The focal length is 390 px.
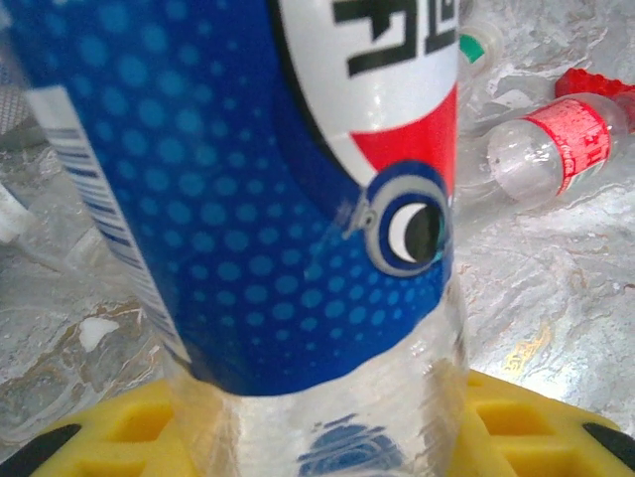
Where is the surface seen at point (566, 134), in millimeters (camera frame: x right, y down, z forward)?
(156, -67, 247)

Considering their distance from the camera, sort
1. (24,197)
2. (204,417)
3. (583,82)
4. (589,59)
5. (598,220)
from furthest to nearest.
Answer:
(589,59)
(583,82)
(598,220)
(24,197)
(204,417)

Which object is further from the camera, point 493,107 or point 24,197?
point 493,107

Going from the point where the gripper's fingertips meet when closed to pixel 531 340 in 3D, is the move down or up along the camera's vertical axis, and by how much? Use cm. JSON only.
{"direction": "down", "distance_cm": 3.3}

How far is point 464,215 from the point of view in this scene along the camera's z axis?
28.7 centimetres

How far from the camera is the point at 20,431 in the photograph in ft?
0.677

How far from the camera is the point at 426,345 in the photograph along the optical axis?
0.201 ft

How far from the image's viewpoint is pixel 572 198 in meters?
0.306

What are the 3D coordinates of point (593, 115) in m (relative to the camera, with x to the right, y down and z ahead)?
(0.179, -0.081, 0.254)

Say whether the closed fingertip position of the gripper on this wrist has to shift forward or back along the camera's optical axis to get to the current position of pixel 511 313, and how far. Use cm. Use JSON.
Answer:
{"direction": "forward", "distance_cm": 17.3}

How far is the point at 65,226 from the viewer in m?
0.247

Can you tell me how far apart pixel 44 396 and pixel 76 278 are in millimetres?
67

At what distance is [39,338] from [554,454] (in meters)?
0.260

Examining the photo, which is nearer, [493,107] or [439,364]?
[439,364]

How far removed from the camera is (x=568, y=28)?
1.230 ft

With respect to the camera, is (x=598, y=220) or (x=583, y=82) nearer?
(x=598, y=220)

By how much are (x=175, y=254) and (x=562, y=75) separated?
41.3 centimetres

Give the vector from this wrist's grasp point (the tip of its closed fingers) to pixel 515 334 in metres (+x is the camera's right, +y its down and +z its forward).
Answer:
(0.129, 0.029, 0.168)

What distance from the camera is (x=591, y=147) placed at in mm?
251

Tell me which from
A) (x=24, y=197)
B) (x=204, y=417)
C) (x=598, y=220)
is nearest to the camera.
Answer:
(x=204, y=417)

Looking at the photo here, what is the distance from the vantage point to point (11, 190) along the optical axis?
0.250m

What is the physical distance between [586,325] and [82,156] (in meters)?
0.318

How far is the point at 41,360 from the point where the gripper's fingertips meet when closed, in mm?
208

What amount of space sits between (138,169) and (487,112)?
33.7cm

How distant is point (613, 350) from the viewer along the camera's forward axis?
266mm

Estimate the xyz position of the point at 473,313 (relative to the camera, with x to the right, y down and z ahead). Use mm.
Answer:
(102, 50, 262)

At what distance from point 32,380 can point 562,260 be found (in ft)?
1.155
